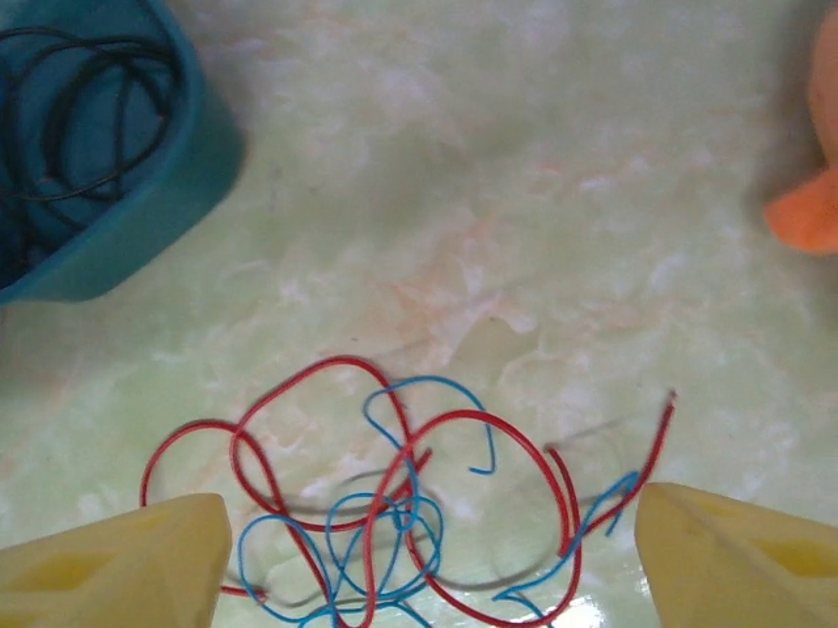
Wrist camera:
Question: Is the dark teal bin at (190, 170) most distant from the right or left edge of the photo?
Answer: Right

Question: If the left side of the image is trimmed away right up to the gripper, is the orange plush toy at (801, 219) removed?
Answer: No

